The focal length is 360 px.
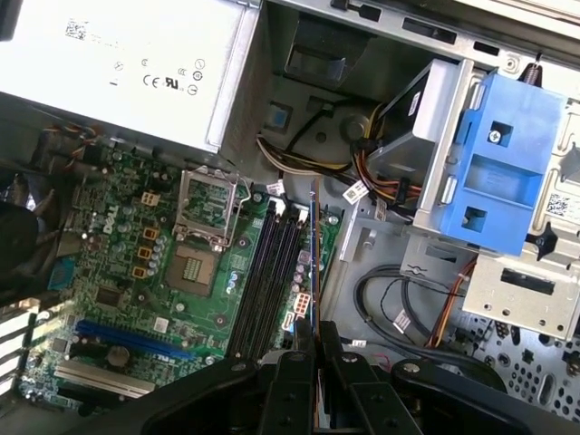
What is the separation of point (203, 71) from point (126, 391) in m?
0.286

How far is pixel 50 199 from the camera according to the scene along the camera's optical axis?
25.3 centimetres

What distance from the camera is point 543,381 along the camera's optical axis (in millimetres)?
246

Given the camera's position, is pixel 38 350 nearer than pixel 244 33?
No

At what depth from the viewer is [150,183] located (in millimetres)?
323

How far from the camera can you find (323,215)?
0.327 m

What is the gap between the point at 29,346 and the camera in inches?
12.98

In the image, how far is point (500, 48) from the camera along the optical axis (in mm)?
174

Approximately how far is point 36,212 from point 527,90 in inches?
11.95

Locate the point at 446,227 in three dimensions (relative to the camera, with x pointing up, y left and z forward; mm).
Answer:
(-3, -77, 177)

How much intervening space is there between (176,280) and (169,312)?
0.103 ft

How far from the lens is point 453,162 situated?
0.179 m

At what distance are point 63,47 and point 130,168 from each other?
0.152 meters

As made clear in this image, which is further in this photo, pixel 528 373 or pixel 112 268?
pixel 112 268

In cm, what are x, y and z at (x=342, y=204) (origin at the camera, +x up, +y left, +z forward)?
(1.6, -4.8, 33.6)

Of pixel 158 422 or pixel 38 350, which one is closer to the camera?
pixel 158 422

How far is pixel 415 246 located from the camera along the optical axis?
0.938 feet

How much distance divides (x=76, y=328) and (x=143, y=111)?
0.780ft

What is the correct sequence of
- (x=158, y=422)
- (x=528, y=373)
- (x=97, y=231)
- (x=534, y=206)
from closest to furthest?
1. (x=158, y=422)
2. (x=534, y=206)
3. (x=528, y=373)
4. (x=97, y=231)

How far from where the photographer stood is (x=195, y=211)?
1.066 ft

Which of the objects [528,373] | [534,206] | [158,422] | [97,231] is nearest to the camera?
[158,422]

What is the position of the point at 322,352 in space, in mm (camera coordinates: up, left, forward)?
(-48, -12, 131)

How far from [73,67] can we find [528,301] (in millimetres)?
263
